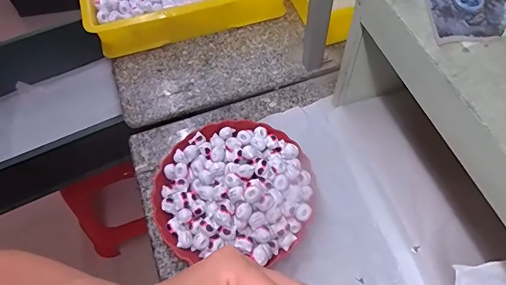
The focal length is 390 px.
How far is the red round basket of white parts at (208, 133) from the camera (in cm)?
60.4
